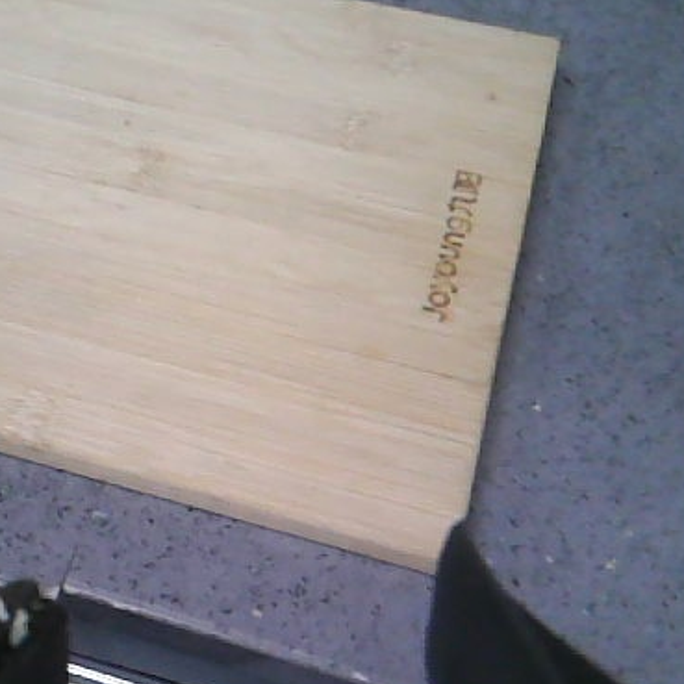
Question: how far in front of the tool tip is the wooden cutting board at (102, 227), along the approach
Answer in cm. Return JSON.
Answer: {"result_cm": 23.9}

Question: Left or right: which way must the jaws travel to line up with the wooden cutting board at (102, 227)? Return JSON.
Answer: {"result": "left"}

